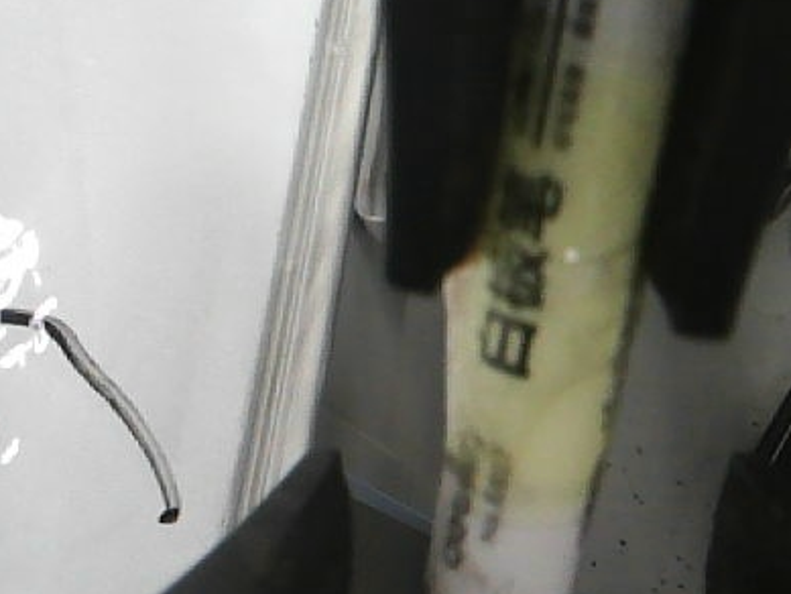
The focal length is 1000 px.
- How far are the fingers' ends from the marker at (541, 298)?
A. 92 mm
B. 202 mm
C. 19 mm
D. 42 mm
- D
